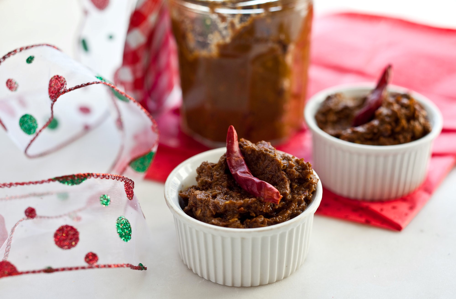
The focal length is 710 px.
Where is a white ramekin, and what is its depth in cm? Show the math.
Location: (237, 243)
Edge pixels: (166, 201), (298, 265)
Apparent size = sqrt((298 - 166)^2 + (265 - 201)^2) = 147 px
Physical size: about 7.5 cm
Distance from the camera = focal length * physical size / apparent size = 710 * 7.5 / 147 = 36.2 cm
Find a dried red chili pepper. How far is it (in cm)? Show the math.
Location: (246, 173)
Edge pixels: (226, 134), (277, 204)
Apparent size = sqrt((277 - 226)^2 + (204 - 134)^2) = 87 px
Physical size: about 4.4 cm
Distance from the camera = focal length * physical size / apparent size = 710 * 4.4 / 87 = 35.9 cm
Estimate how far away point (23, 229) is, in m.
0.40
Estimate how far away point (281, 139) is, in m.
0.49
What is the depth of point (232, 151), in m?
0.37
